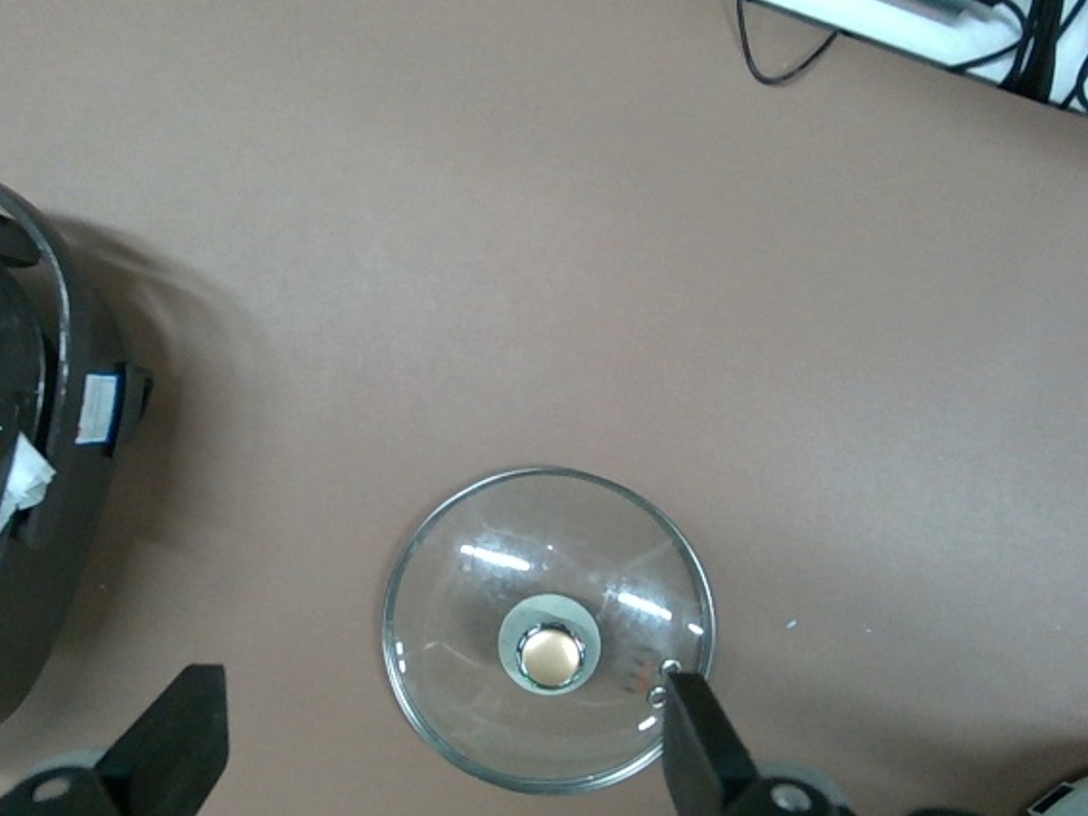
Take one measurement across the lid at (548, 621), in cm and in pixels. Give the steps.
True size ≈ 23.9 cm
Endpoints: (463, 769), (625, 490)
Size in pixels = √((625 - 463)² + (769 - 490)²) = 323 px
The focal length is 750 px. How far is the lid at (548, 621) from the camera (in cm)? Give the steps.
Distance = focal length × true size / size in pixels = 750 × 23.9 / 323 = 55.5 cm
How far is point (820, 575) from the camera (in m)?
0.539
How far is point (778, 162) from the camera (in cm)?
53.4
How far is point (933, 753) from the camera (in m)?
0.537
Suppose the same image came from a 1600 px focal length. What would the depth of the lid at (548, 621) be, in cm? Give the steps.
Distance = focal length × true size / size in pixels = 1600 × 23.9 / 323 = 118.4 cm
